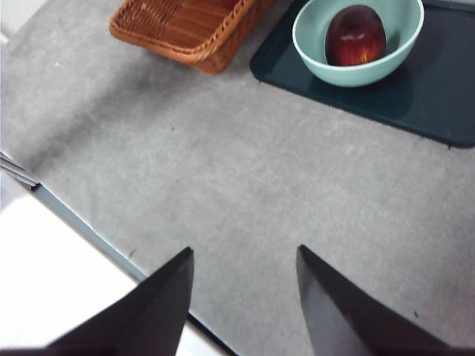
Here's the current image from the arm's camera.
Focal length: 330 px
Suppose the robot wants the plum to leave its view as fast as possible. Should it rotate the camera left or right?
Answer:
left
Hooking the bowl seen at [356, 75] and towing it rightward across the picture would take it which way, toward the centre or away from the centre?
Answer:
away from the centre
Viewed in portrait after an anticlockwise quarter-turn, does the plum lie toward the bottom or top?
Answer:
top
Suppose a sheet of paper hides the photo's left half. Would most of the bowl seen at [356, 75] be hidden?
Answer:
no
